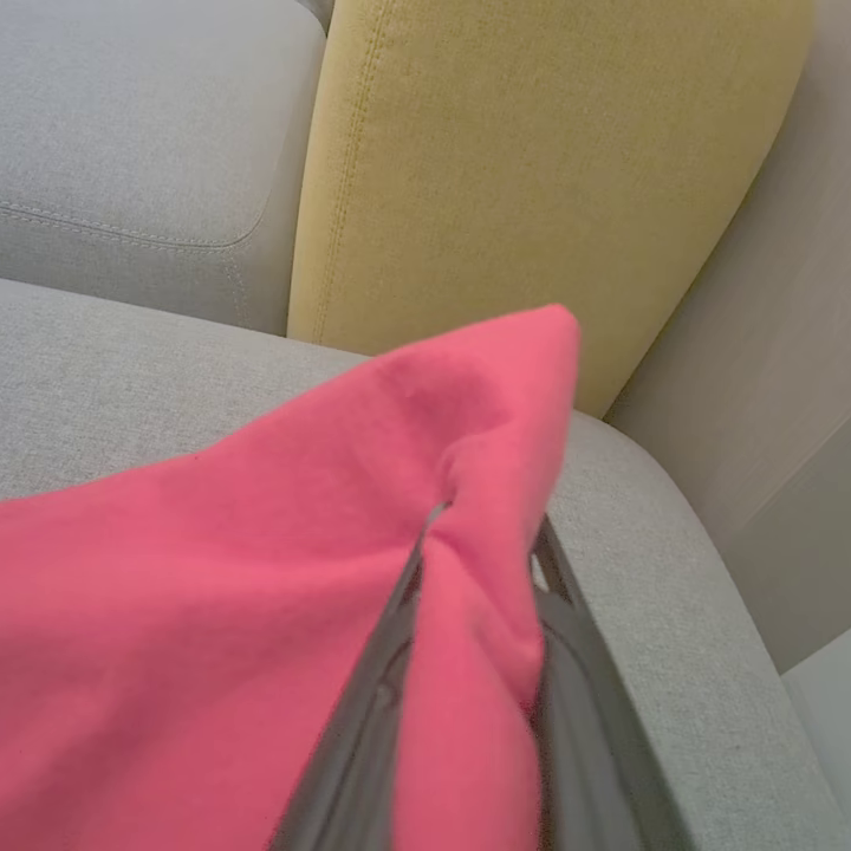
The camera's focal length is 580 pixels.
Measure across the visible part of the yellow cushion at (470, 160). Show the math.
Actual size ≈ 30.6 cm
Edge pixels: (311, 129), (732, 213)
Size in the image = √((732 − 311)² + (213 − 129)²) = 429 px
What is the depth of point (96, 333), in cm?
30.1
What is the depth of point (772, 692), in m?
0.304
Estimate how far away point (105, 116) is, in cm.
51.6
